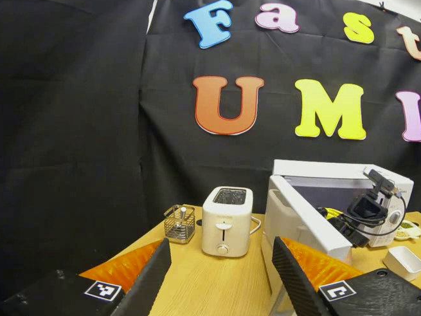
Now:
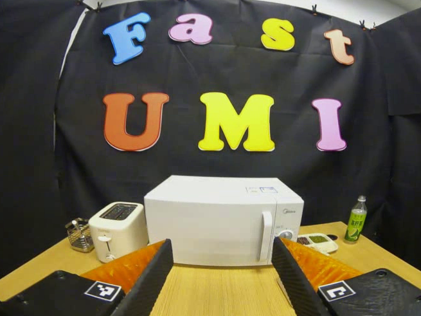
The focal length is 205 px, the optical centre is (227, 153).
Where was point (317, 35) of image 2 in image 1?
[391, 30]
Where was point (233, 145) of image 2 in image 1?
[329, 132]
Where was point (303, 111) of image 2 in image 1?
[388, 102]
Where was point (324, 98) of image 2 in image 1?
[405, 91]
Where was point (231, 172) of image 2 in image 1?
[328, 158]
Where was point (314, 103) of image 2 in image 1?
[398, 95]
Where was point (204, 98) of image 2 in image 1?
[298, 84]
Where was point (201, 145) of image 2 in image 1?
[298, 131]
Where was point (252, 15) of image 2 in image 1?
[332, 8]
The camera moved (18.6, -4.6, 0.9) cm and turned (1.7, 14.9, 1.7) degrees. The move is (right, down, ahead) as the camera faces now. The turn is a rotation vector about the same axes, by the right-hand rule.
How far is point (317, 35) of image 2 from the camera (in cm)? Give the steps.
In image 1: (391, 30)
Lens distortion: too large to triangulate
Depth ≈ 87.5 cm
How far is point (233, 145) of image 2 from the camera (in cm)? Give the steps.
In image 1: (329, 132)
Lens distortion: too large to triangulate
Depth ≈ 87.8 cm
